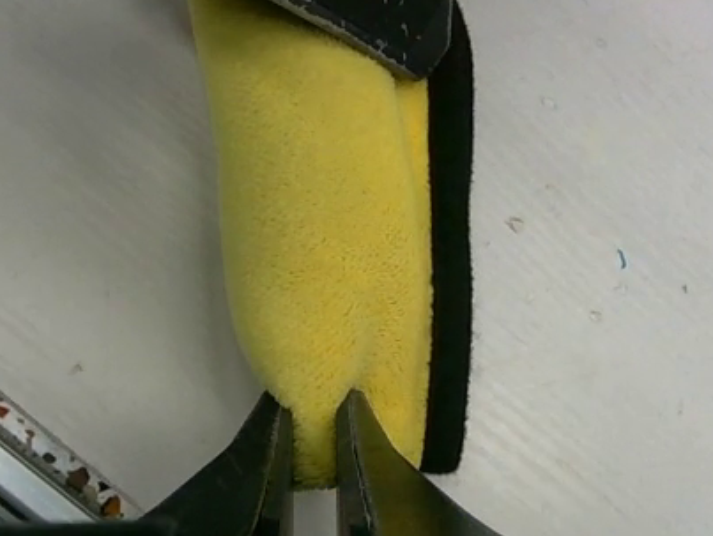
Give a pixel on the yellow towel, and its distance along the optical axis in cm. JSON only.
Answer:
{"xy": [317, 209], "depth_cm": 14.0}

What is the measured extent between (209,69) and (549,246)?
0.315 feet

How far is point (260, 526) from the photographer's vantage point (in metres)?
0.077

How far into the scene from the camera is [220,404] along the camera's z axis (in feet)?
0.530

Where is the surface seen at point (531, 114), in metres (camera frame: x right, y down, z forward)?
(0.047, -0.041, 0.192)

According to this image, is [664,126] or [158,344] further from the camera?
[664,126]

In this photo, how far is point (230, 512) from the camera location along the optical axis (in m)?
0.081

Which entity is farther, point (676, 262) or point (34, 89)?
point (676, 262)

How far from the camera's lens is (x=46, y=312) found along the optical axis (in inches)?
6.22

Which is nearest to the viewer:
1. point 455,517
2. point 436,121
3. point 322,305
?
point 455,517

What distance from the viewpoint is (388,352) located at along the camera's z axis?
14.3 centimetres

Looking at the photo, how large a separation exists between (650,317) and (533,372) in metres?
0.037

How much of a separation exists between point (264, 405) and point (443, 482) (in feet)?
0.196

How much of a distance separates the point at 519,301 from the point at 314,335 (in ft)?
0.227

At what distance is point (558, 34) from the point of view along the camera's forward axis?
0.652 ft

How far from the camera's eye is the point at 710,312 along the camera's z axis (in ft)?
0.625

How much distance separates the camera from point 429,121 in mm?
184

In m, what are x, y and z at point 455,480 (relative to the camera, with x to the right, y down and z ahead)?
(0.024, 0.052, 0.168)
